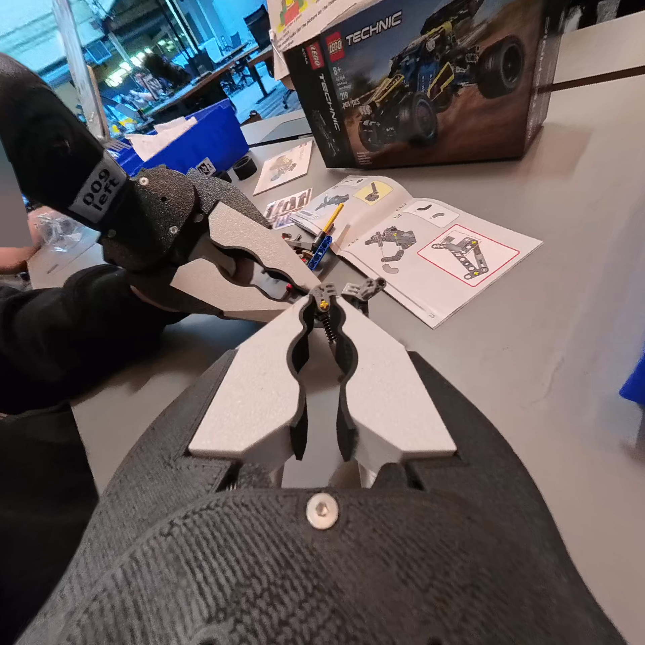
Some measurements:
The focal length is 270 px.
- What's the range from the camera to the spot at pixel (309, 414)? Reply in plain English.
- The distance between the lens and the spot at pixel (309, 414) is 187 millimetres.
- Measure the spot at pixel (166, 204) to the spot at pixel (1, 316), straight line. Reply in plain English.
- The distance of the spot at pixel (166, 204) from the spot at pixel (1, 316) is about 238 millimetres.
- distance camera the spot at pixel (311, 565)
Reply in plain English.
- From the viewpoint of this photo, the spot at pixel (311, 565) is 43 millimetres away.
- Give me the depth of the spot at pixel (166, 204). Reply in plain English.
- From the look of it, the spot at pixel (166, 204) is 176 millimetres from the camera.
